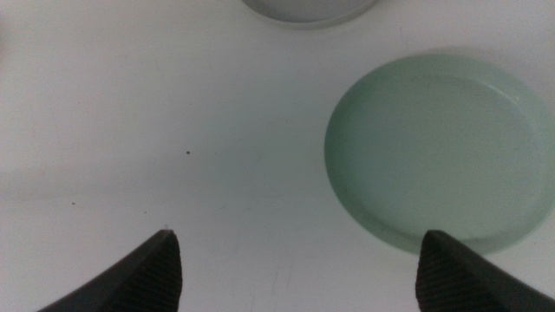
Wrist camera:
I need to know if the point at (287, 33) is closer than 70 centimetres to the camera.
Yes

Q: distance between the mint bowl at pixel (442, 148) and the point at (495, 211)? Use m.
Straight line: 0.065 metres.

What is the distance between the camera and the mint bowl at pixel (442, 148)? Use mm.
The depth is 342 millimetres.

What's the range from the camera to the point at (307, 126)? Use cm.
I'd say 37.6 centimetres.

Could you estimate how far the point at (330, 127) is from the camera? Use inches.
It's roughly 14.3 inches from the lens.

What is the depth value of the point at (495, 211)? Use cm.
About 31.6 centimetres from the camera.

